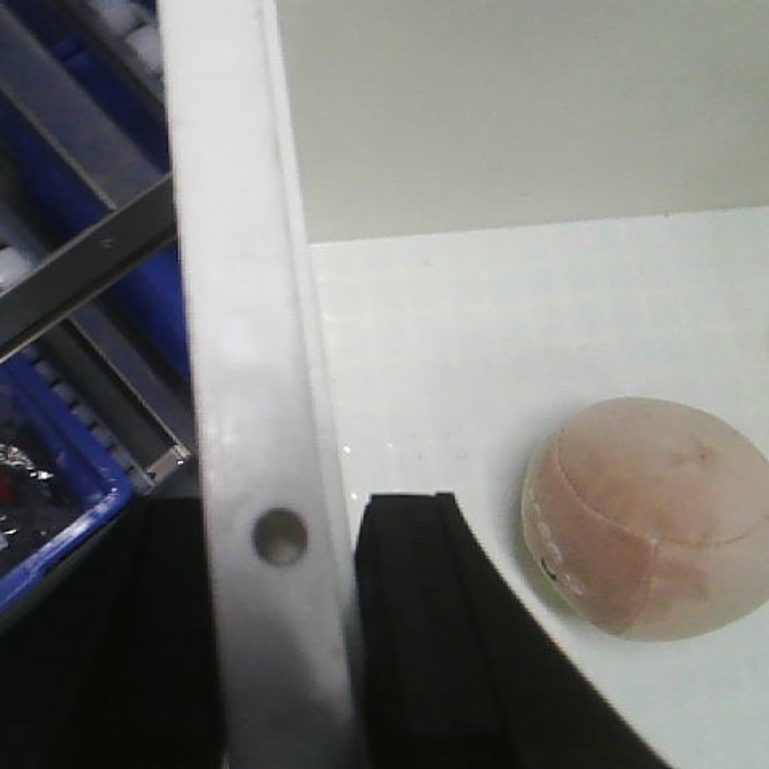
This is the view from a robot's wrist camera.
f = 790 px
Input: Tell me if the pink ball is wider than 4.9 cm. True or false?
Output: true
